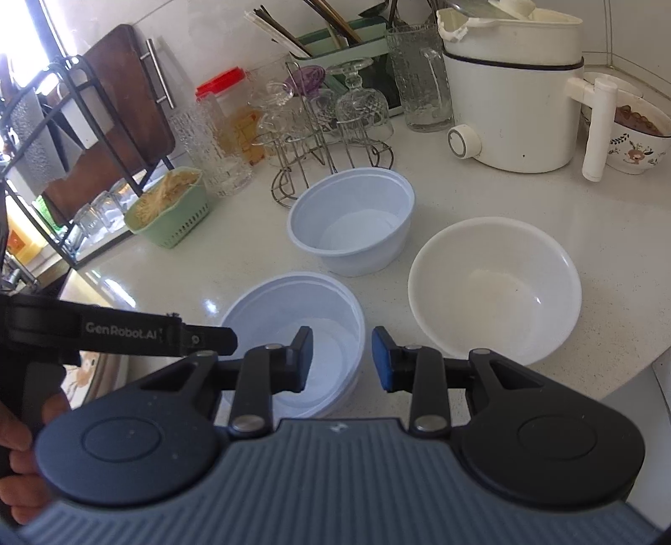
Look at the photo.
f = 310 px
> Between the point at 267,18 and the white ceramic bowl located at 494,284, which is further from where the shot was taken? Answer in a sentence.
Ranking the white ceramic bowl located at 494,284 and the point at 267,18 by depth, the farther comes out as the point at 267,18.
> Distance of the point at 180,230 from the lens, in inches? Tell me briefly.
The depth of the point at 180,230 is 15.7in.
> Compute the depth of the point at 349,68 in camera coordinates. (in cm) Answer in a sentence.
Seen from the camera, the point at 349,68 lies at a depth of 32.4cm.
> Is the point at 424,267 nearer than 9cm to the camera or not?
no
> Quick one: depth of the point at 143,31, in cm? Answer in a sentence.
The distance between the lens and the point at 143,31 is 36.4cm.
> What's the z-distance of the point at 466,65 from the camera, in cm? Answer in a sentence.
In this image, the depth of the point at 466,65 is roughly 24.5cm.
